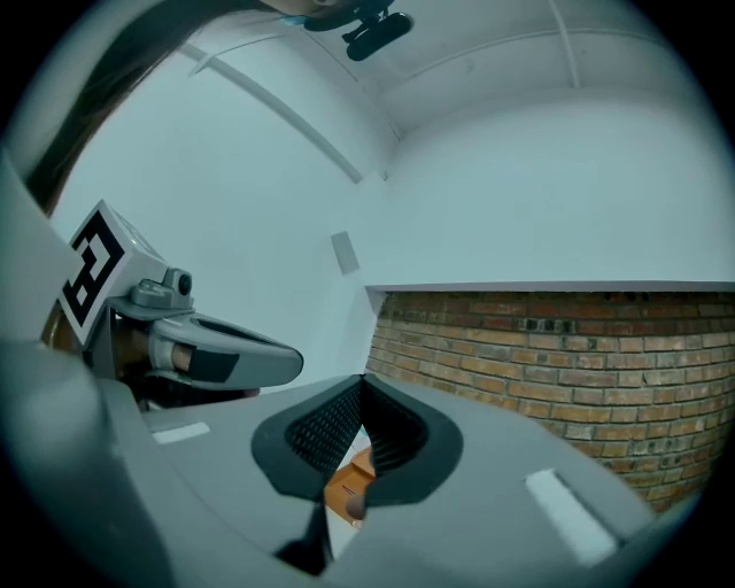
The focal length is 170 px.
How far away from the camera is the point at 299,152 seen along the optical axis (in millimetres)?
811

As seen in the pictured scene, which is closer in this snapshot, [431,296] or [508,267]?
[508,267]

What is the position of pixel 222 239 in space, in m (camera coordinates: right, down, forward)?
(-0.606, -0.210, 0.586)

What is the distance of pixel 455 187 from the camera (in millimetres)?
766

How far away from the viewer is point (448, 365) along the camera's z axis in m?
0.635

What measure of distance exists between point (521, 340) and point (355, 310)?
29.10 inches

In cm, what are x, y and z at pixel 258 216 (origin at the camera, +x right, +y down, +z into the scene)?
(-49.9, -33.9, 69.0)

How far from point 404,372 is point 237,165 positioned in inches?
49.63

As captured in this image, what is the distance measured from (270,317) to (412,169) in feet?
4.238

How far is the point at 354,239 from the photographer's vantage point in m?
0.884

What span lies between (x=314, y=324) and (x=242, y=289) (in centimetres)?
37.7

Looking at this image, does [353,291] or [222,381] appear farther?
[353,291]

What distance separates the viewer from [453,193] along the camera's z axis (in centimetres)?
76.4

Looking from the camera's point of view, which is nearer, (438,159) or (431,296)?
(431,296)

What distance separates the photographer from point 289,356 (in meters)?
0.119

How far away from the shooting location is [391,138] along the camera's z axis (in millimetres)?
1307

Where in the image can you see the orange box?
[347,484]

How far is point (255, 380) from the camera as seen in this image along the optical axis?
0.097 m
